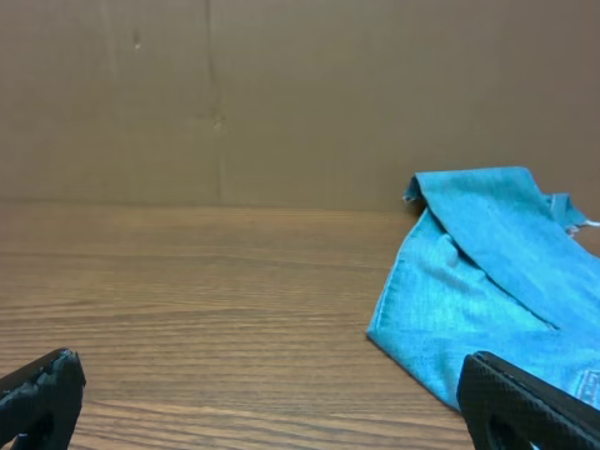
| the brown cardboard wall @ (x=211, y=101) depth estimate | 0.564 m |
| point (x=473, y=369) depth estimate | 0.093 m |
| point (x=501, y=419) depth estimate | 0.082 m |
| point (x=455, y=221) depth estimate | 0.541 m |
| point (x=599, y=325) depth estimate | 0.405 m |
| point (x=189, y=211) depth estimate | 0.611 m |
